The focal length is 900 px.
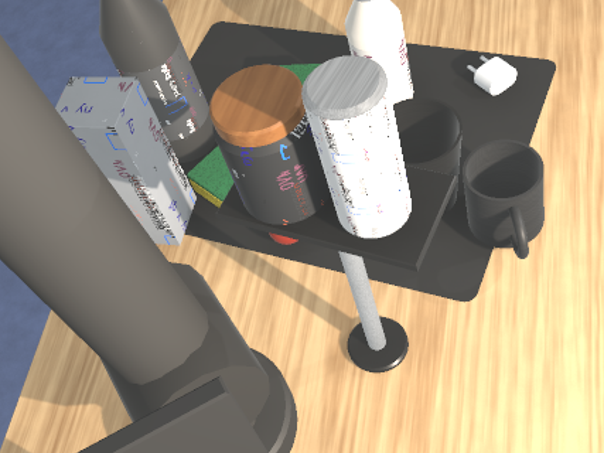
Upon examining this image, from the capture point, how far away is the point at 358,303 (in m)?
0.786

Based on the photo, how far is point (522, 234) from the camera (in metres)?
0.827

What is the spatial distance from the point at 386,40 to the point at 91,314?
0.491m

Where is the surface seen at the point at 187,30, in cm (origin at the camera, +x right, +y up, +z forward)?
(-15.2, 26.1, 119.2)

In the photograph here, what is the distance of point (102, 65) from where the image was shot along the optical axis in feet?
8.581

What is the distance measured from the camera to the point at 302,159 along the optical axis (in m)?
0.615

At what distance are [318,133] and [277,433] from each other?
1.094 ft

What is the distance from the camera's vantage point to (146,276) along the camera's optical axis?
0.599 metres

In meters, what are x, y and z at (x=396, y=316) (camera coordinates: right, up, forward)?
(0.091, -0.086, 0.877)

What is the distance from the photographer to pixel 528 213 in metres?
0.856

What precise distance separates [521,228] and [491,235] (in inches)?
2.36

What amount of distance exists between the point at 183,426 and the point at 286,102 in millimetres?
334

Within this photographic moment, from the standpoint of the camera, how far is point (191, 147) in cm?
103.6

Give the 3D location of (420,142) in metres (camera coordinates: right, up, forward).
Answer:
(0.121, 0.086, 0.932)

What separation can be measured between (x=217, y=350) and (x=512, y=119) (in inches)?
18.49

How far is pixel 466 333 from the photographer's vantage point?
85.1 centimetres

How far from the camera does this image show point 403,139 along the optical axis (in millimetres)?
926
